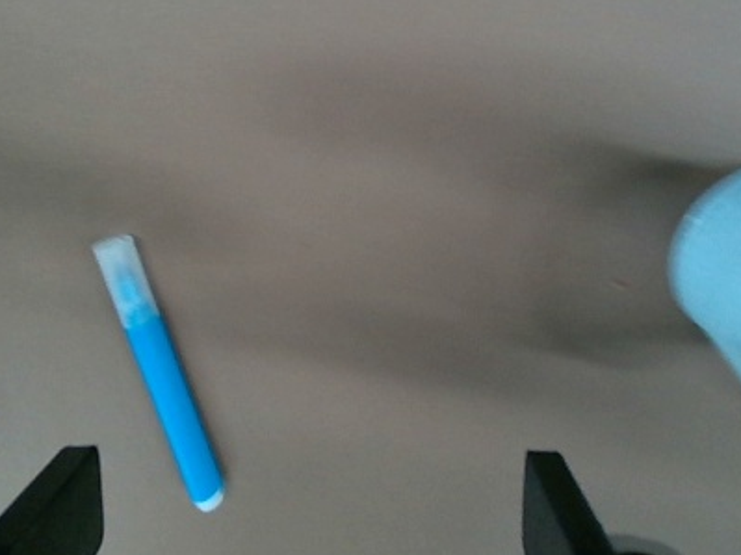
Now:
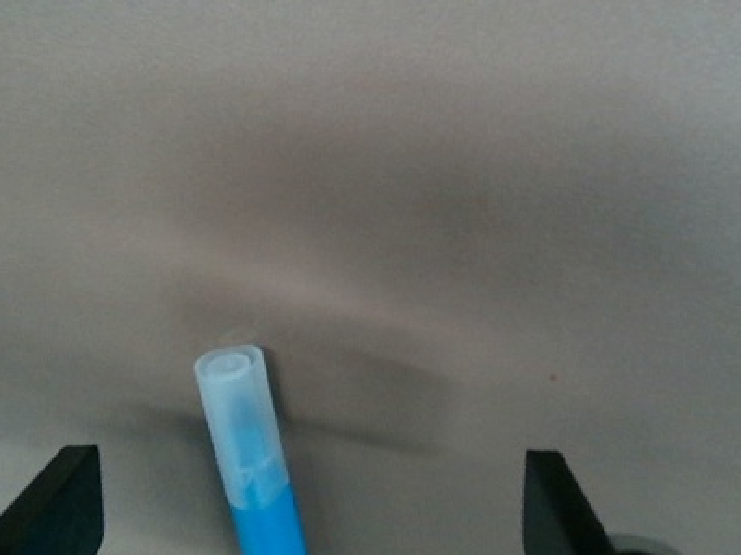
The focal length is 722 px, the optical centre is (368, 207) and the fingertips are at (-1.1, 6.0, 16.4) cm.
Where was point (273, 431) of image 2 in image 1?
[144, 282]
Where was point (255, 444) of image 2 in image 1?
[132, 290]
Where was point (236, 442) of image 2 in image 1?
[120, 288]
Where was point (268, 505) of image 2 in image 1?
[143, 323]
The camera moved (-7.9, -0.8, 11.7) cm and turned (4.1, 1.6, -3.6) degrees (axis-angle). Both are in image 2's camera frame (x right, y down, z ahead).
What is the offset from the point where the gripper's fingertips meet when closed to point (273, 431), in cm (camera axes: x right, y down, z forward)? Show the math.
In image 1: (144, 282)
Lens distortion: small
Corrected for the turn = (144, 282) rotated by (-4.1, -1.6, 3.6) degrees = (113, 320)
Parallax in x = 113 - 273 = -160 px
Pixels from centre = 113 - 368 = -255 px
Depth = (focal length * move right - pixels from centre * move ahead) / parallax = (722 * (-7.9) - (-255) * 11.7) / (-160) = (-5703.8 - (-2983.5)) / (-160) = -2720.3 / (-160) = 17.0 cm
Right of the camera = (x - centre x) * depth / focal length = (273 - 368) * 17.0 / 722 = -2.2 cm
Down from the camera = (y - centre y) * depth / focal length = (431 - 207) * 17.0 / 722 = 5.3 cm
From the fingertips = (right, down, depth) - fingertips = (-2.2, 5.3, 17.0) - (-1.1, 6.0, 16.4) = (-1.1, -0.7, 0.6) cm
Between the fingers? maybe
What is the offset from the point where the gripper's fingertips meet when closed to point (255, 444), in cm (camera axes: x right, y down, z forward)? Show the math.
In image 1: (132, 290)
Lens distortion: small
Corrected for the turn = (132, 290) rotated by (-4.1, -1.6, 3.6) degrees = (100, 328)
Parallax in x = 100 - 255 = -155 px
Pixels from centre = 100 - 368 = -268 px
Depth = (focal length * move right - pixels from centre * move ahead) / parallax = (722 * (-7.9) - (-268) * 11.7) / (-155) = (-5703.8 - (-3135.6)) / (-155) = -2568.2 / (-155) = 16.6 cm
Right of the camera = (x - centre x) * depth / focal length = (255 - 368) * 16.6 / 722 = -2.6 cm
Down from the camera = (y - centre y) * depth / focal length = (444 - 207) * 16.6 / 722 = 5.4 cm
From the fingertips = (right, down, depth) - fingertips = (-2.6, 5.4, 16.6) - (-1.1, 6.0, 16.4) = (-1.5, -0.6, 0.2) cm
Between the fingers? yes
